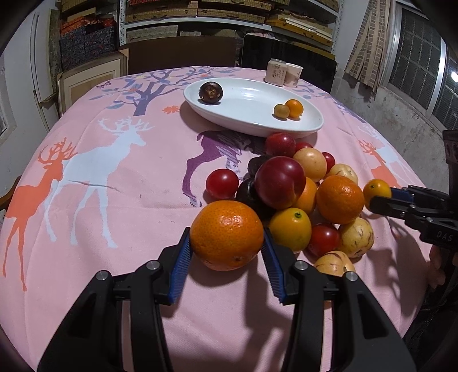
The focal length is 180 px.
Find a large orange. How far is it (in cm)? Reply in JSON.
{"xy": [226, 235], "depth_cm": 9.1}
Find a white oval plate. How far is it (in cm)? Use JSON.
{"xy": [247, 104], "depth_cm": 32.3}
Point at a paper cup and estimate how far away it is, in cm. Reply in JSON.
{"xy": [293, 71], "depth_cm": 46.7}
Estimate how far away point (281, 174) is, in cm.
11.9
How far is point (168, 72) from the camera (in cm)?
48.0
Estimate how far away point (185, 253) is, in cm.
9.6
